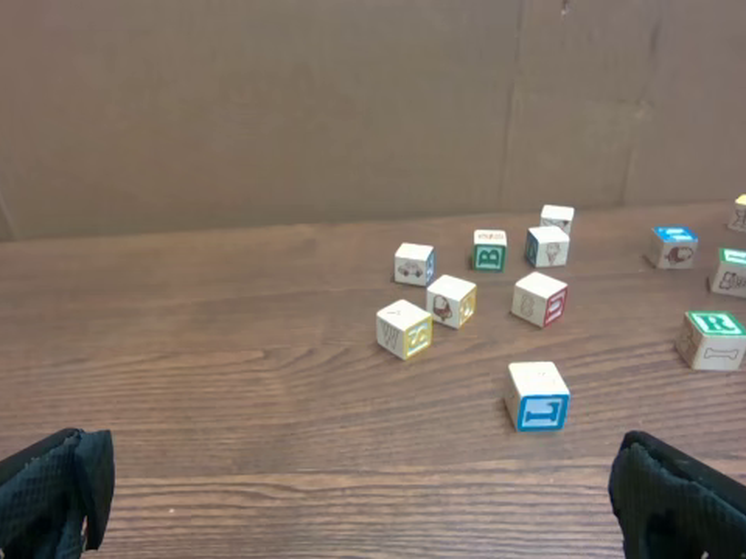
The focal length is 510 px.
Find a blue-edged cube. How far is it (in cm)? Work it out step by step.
Location: (673, 239)
Opposite edges: (672, 225), (672, 267)
Size in pixels = 267 - 225 = 42 px
Actual size: about 4.0 cm
Depth = focal length * actual size / size in pixels = 510 * 4.0 / 42 = 48.6 cm
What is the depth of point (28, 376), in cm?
39.6
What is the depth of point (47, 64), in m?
0.582
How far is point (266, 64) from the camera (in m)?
0.564
